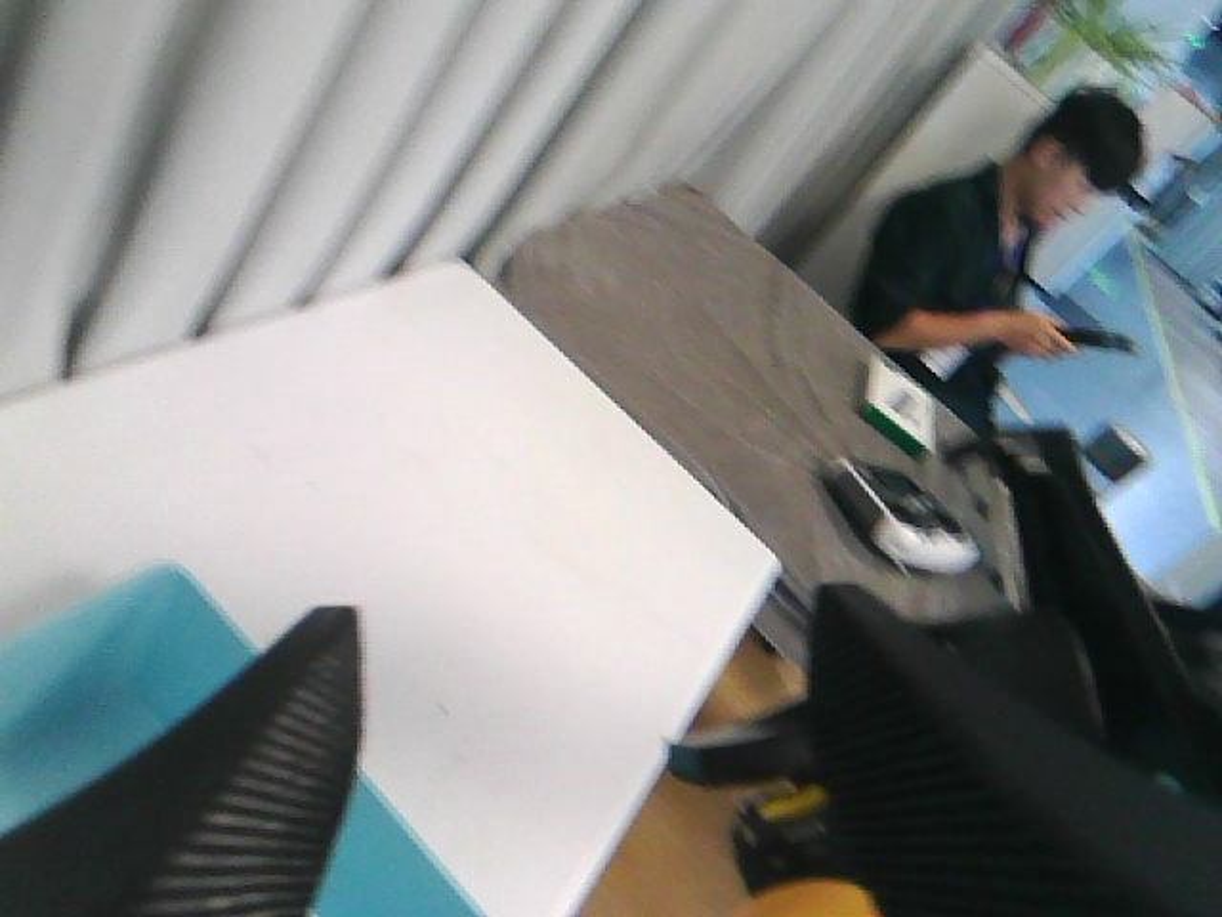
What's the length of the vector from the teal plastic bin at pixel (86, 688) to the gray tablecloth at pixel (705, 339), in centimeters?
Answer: 93.9
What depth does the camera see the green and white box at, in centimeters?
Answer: 148.7
